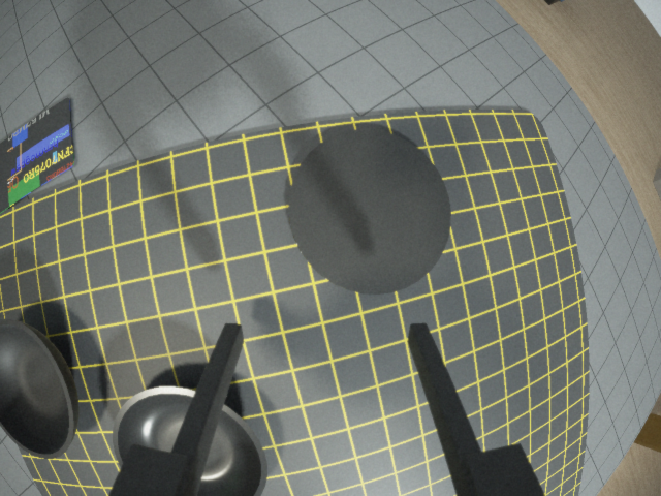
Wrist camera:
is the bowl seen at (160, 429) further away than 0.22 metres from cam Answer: No.
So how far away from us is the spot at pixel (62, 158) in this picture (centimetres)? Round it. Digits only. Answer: 14
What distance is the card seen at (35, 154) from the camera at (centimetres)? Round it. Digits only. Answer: 14
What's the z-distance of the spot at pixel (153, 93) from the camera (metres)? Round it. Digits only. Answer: 0.16
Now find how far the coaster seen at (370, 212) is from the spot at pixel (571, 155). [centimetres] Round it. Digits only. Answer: 18
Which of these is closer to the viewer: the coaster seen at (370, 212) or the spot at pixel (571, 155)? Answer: coaster seen at (370, 212)
